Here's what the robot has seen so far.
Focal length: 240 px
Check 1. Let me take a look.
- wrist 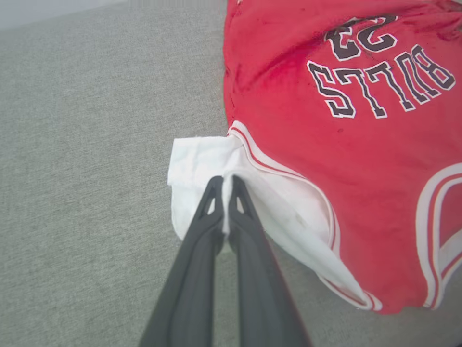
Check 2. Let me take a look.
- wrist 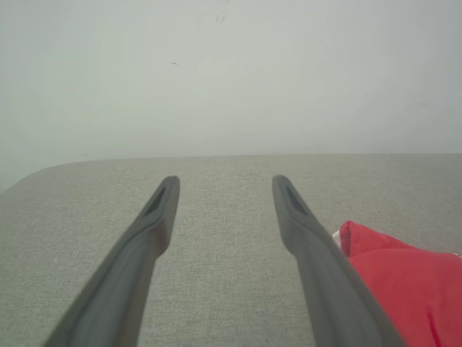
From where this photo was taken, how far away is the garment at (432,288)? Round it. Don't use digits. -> seven inches
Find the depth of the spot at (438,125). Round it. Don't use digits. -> twenty-five inches
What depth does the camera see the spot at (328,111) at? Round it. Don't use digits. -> twenty-four inches
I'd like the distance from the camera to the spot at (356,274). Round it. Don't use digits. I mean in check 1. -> six inches
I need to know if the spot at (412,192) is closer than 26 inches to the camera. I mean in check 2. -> yes
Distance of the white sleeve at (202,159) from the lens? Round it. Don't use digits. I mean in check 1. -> seven inches
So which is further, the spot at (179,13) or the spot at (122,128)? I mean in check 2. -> the spot at (122,128)
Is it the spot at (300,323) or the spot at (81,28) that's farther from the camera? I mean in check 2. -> the spot at (81,28)
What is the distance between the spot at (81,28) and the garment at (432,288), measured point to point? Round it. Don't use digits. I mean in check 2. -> twenty-eight inches
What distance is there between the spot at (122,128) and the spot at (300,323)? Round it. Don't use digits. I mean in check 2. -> twenty-three inches
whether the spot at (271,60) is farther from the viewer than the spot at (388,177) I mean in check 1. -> yes
